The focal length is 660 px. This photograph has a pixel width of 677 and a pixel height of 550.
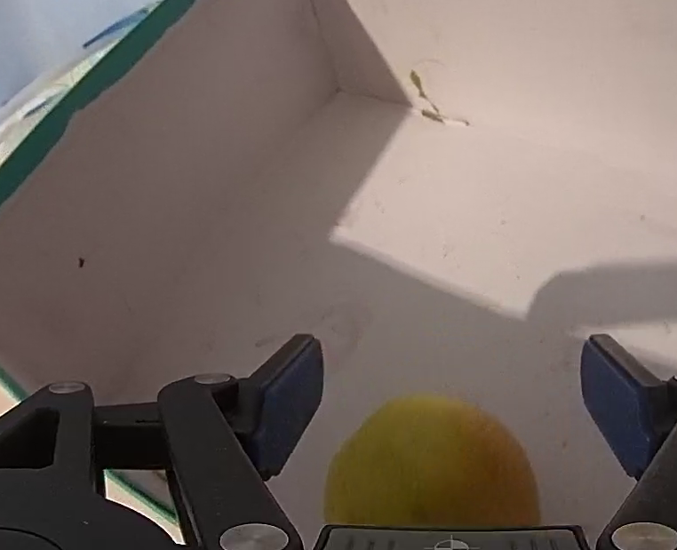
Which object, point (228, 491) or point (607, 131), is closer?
point (228, 491)

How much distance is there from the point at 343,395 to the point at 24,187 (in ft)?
0.44

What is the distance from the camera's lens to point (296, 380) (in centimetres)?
12.6

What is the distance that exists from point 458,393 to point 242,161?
0.14 m

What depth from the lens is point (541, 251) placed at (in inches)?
10.22

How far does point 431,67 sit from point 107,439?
0.788 ft

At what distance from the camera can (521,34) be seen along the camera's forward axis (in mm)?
247

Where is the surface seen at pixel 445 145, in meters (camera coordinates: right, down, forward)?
(0.049, -0.060, 0.300)

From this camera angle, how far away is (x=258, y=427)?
10.7 centimetres

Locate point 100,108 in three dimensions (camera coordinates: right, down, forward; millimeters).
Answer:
(-84, -55, 217)

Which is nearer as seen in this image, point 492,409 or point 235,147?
point 492,409

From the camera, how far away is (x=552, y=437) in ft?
0.72

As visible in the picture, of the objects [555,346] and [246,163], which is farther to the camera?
[246,163]

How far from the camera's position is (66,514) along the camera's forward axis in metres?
0.07

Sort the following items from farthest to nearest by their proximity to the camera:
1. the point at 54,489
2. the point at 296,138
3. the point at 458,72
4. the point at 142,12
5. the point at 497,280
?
the point at 142,12
the point at 296,138
the point at 458,72
the point at 497,280
the point at 54,489

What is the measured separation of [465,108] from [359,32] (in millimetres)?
62

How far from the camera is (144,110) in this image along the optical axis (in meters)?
0.23

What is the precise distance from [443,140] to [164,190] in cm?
12.9

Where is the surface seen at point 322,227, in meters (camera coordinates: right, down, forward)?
(-0.007, -0.020, 0.289)

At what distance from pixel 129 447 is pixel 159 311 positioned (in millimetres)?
189

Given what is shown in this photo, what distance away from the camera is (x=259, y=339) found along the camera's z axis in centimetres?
26.6

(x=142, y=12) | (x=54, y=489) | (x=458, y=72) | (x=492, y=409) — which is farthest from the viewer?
(x=142, y=12)

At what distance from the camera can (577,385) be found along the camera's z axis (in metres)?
0.23
